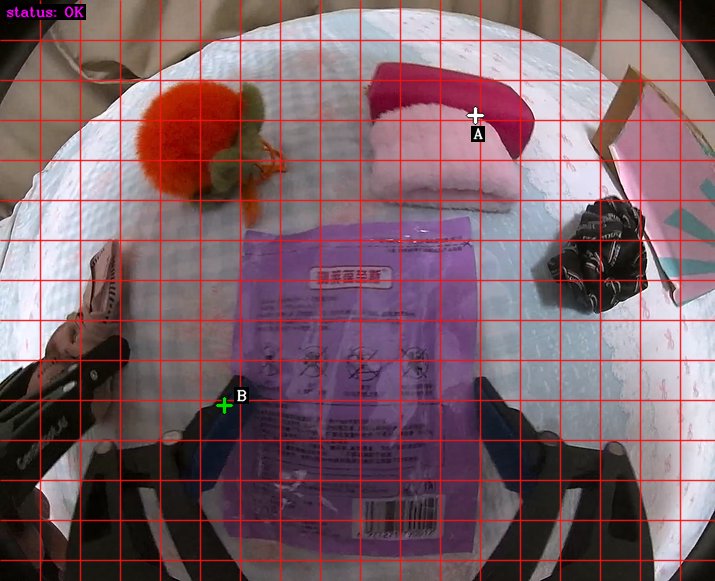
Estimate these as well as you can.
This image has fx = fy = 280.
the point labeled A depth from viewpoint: 12 cm.
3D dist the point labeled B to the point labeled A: 18 cm.
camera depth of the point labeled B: 8 cm.
